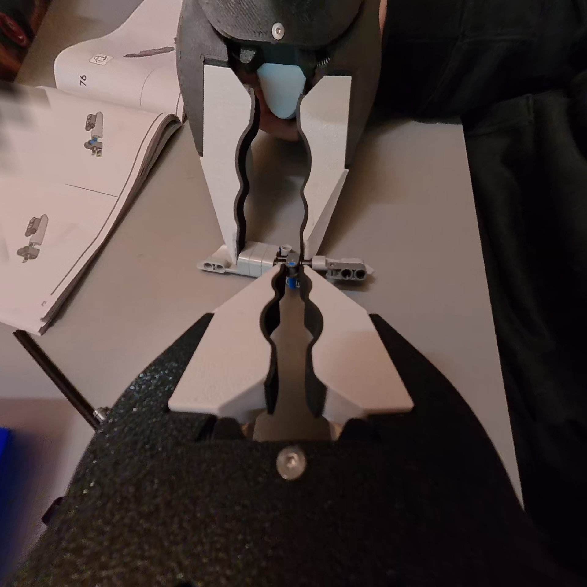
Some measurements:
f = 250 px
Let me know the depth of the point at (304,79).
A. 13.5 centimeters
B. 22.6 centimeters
A.
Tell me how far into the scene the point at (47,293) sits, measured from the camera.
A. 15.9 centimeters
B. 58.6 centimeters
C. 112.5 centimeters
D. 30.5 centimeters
A.
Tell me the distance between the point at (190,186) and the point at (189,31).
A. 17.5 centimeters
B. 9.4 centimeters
B.
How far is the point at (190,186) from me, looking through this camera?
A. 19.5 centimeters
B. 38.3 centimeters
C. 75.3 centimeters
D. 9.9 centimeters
A.
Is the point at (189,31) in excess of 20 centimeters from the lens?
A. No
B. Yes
A.
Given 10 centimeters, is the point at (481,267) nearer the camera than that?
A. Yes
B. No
B.
